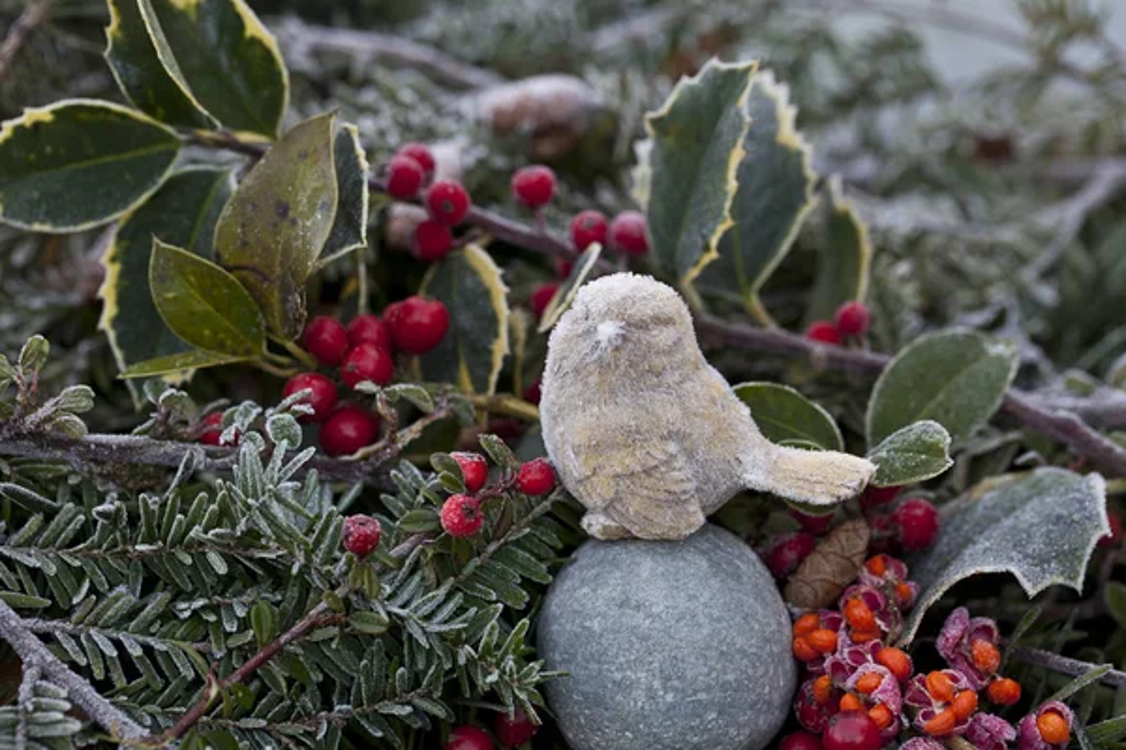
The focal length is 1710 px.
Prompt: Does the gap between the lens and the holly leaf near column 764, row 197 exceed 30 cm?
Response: Yes

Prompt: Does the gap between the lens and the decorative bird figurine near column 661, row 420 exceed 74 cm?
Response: No

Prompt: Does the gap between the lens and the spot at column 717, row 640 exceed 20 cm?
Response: Yes

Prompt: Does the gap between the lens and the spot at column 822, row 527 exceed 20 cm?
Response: Yes

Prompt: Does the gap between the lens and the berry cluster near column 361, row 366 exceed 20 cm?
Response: Yes

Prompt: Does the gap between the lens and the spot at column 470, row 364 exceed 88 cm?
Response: No

